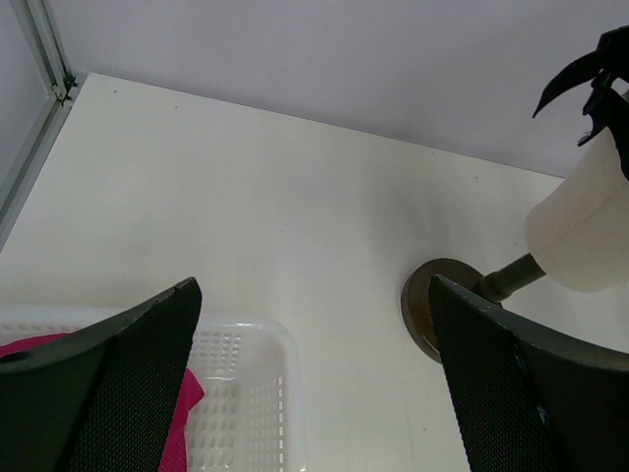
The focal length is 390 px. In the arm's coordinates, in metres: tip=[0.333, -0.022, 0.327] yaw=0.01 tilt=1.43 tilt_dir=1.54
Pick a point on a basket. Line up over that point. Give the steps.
Basket: at (243, 428)
Going straight down, the gripper lands at: (241, 403)
Offset right in the image ~ 0.004 m
Offset up in the image ~ -0.024 m
Image right, in the arm's axes = (cos(yaw), sin(yaw)) = (cos(0.01), sin(0.01)) = (1.000, 0.010)
Image up, in the arm's axes = (-sin(yaw), cos(yaw)) = (-0.010, 1.000)
Move = offset right * image right + offset up * image up = 0.004 * (1.000, 0.010) + (-0.024) * (-0.010, 1.000) = (0.004, -0.024) m
Goal = tip + move = (0.333, -0.022) + (0.004, -0.024) = (0.337, -0.046) m
Distance to move = sqrt(0.004**2 + (-0.024)**2) = 0.024 m
Already lined up (within 0.02 m)? 0.024 >= 0.02, so no
